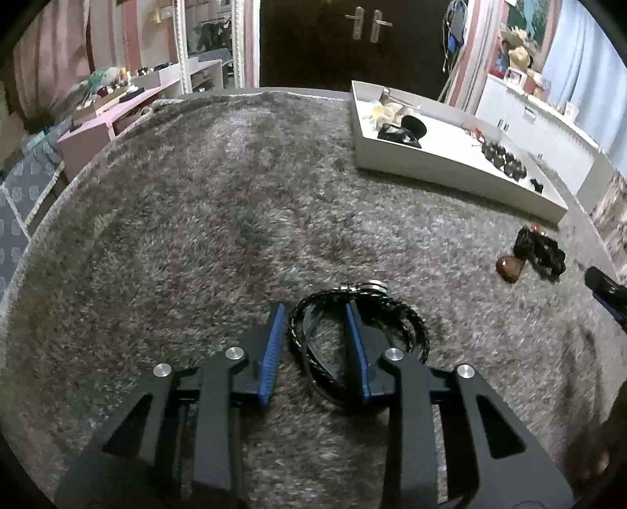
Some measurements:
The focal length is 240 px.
<question>Roughly how far is pixel (266, 444) from pixel (357, 181) in the actual scene (inches)? Tell me briefly.</question>
<answer>Pixel (357, 181) lies at a distance from pixel (266, 444) of about 7.8 inches.</answer>
<question>Distance from pixel (329, 60) to pixel (352, 43) (inches)? Tell me briefly.</question>
<answer>Measured point to point, pixel (352, 43) and pixel (329, 60) are 8.6 inches apart.</answer>
<question>distance camera pixel (147, 90)
Report lengths in inches. Tell me briefly.</question>
<answer>In this image, the depth of pixel (147, 90) is roughly 34.4 inches.</answer>
